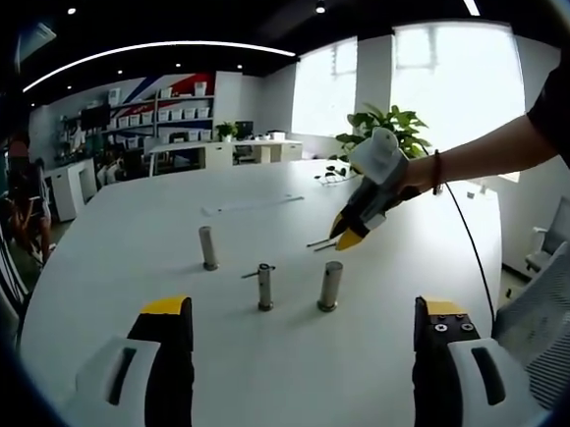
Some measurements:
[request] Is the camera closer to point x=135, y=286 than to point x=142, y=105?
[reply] yes
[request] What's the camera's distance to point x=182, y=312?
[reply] 81 mm.
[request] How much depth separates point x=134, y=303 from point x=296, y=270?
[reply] 104 mm farther.
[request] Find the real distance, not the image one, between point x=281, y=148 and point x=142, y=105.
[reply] It's about 3858 mm.
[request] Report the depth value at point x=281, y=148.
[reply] 3396 mm.
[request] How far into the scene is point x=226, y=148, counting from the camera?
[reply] The camera is 2784 mm from point x=226, y=148.
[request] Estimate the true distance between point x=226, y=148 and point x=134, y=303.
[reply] Best guess: 2849 mm.
